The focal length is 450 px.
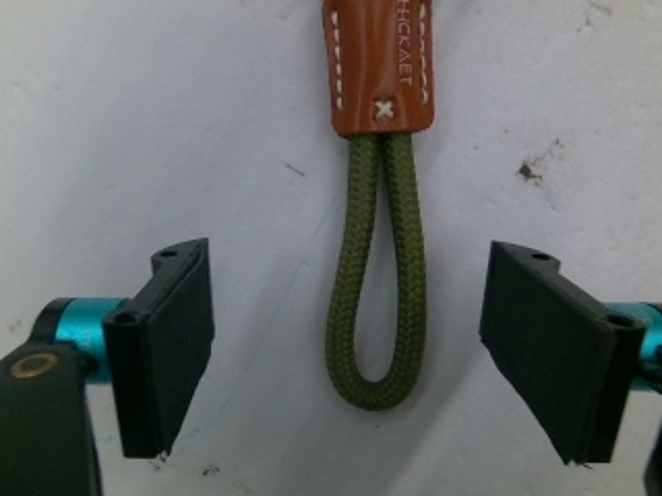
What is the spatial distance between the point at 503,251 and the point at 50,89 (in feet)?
0.38

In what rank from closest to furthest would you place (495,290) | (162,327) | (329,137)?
(162,327)
(495,290)
(329,137)

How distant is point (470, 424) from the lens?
122 millimetres

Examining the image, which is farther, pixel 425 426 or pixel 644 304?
pixel 425 426

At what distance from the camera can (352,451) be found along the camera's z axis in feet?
0.40

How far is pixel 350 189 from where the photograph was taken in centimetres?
10.6

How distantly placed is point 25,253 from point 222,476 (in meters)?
0.08

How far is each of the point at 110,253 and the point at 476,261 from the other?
9.6cm

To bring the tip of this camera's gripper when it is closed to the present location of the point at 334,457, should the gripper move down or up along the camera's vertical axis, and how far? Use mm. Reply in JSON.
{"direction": "down", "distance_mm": 50}

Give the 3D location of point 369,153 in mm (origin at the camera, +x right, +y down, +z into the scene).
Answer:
(9, -22, 104)

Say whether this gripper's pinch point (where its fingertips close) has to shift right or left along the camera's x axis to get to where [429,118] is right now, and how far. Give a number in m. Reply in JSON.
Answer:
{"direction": "right", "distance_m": 0.019}

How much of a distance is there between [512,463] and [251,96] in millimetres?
119

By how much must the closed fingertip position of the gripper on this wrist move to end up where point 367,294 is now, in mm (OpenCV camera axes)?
(7, 5, 4)

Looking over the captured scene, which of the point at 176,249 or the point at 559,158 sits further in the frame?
the point at 559,158

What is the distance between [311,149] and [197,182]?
0.101 ft

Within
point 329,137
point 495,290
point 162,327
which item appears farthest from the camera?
point 329,137

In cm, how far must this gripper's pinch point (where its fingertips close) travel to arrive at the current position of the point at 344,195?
2.1

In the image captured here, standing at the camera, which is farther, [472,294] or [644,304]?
[472,294]

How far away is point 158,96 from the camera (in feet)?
0.37

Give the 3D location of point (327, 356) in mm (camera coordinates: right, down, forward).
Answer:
(-1, 27, 113)

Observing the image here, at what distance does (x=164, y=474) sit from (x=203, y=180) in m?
0.08

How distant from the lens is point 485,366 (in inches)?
4.72

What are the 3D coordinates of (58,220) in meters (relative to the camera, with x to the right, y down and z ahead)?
(-0.073, -0.008, 0.116)

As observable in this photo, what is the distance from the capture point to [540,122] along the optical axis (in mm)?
113

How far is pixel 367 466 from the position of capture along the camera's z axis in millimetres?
123

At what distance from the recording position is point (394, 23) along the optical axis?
97 mm

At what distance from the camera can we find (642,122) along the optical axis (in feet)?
0.37
